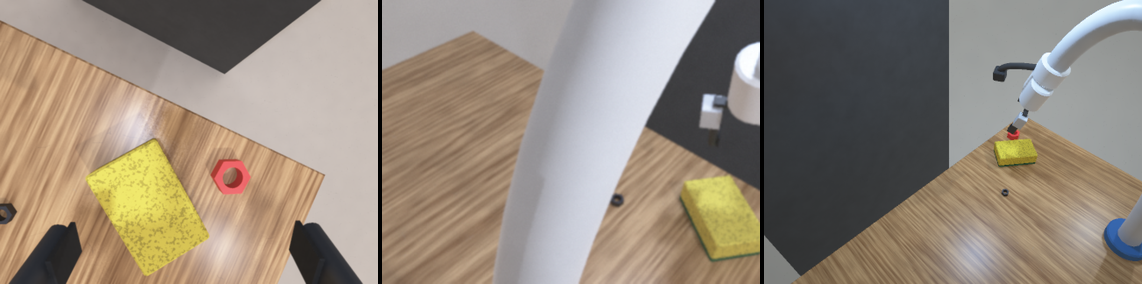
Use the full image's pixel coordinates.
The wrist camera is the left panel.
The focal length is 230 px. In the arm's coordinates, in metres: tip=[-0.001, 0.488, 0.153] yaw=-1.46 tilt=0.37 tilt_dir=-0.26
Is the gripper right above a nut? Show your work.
Nut: at (238, 180)
Going straight down, the gripper lands at: (171, 186)
Gap right in the image ≈ 0.071 m
Gap up in the image ≈ -0.002 m
Image right, in the arm's axes = (cos(yaw), sin(yaw)) = (cos(-1.46), sin(-1.46)) = (0.111, -0.994)
Image up, in the arm's axes = (-sin(yaw), cos(yaw)) = (0.994, 0.111)
Move = gap right × image right + gap up × image up = 0.071 × (0.111, -0.994) + (-0.002) × (0.994, 0.111) = (0.006, -0.071) m
New position = tip + move = (-0.001, 0.488) + (0.006, -0.071) = (0.005, 0.417) m
Length of the move = √(0.006² + (-0.071)²) = 0.071 m
Lined up (within 0.02 m)? 0.071 ≥ 0.02, so no
